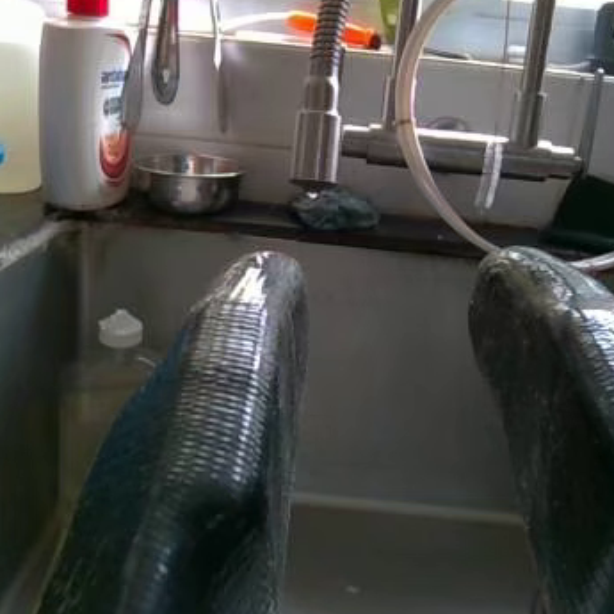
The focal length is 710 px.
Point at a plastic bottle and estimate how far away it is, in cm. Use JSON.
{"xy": [86, 50], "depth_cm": 48.8}
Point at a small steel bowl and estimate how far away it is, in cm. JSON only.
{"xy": [185, 184], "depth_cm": 52.1}
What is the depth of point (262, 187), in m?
0.57
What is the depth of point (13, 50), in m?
0.52
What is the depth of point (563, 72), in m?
0.53
